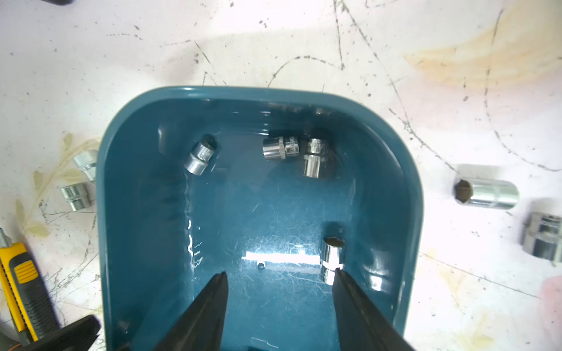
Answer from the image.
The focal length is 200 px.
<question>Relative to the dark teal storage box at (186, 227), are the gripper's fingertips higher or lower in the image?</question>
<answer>The gripper's fingertips are lower in the image.</answer>
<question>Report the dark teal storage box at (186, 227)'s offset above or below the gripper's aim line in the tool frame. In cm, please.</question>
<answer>It's 2.9 centimetres down in the gripper's frame.</answer>
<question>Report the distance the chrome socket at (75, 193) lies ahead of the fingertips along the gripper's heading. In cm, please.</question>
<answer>Approx. 9.1 centimetres.</answer>
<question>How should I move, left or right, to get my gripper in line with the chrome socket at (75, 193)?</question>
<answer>Pretty sure it's left.</answer>
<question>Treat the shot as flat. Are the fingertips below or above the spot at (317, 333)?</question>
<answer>In the shot, the fingertips are above the spot at (317, 333).</answer>
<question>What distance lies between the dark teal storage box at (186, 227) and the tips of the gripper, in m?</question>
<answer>Close to 0.111 metres.</answer>
